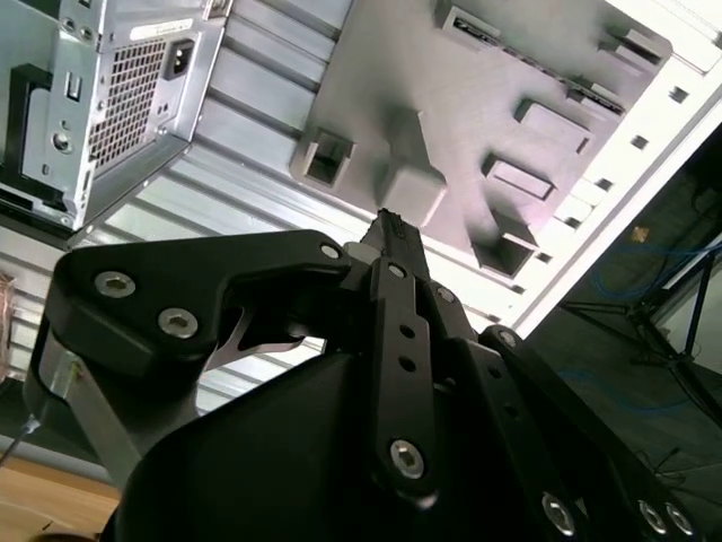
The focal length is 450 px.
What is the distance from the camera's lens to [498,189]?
0.368m

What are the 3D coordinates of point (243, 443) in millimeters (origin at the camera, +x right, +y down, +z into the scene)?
(-17, 25, 63)

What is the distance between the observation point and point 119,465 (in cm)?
7.0

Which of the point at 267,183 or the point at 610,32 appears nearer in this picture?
the point at 610,32

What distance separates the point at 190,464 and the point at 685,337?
5.226 feet

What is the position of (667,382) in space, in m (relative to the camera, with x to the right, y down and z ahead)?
(1.101, 0.411, 1.582)

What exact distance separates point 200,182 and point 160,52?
0.131 meters

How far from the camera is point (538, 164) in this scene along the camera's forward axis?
0.355m

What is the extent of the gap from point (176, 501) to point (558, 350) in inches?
65.03

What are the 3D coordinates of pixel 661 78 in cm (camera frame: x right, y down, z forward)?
(22.1, -13.8, 32.4)

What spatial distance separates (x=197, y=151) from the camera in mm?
368

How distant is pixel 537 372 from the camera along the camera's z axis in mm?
113

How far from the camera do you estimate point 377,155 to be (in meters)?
0.357

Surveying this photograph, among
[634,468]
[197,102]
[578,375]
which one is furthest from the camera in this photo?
[578,375]

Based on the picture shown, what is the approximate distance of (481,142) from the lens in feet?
1.141

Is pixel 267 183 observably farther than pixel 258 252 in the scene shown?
Yes

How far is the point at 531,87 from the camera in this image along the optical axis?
32.5cm

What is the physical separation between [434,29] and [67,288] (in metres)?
0.307

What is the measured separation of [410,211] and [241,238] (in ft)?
0.452

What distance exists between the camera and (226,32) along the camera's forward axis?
321 mm

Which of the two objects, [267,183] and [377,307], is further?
[267,183]

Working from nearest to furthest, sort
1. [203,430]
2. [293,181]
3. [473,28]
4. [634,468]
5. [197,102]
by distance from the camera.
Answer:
[203,430]
[634,468]
[473,28]
[197,102]
[293,181]

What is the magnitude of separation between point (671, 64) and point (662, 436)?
190.0 centimetres
